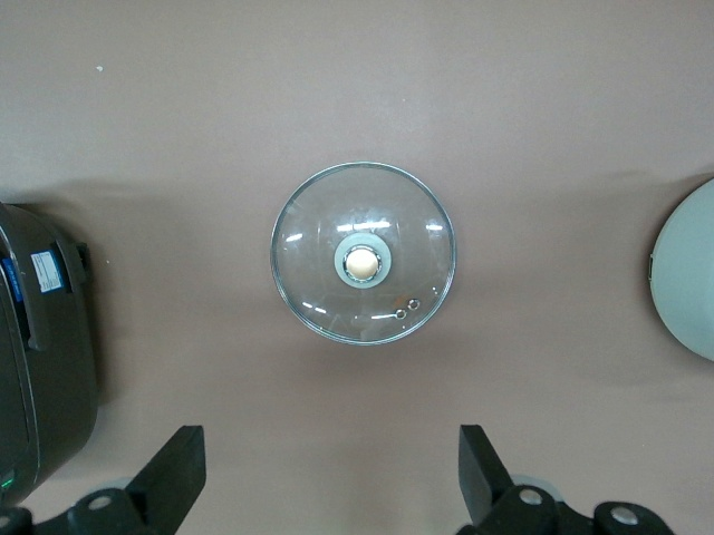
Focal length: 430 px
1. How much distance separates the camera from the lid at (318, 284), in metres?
0.571 m
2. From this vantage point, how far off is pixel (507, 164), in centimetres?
53.6 cm
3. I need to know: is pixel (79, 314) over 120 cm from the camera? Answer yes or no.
no
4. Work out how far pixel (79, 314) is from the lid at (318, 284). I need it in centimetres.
29.8 cm
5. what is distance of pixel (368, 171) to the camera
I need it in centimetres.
54.3 cm
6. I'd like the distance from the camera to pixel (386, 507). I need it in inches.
24.6 in
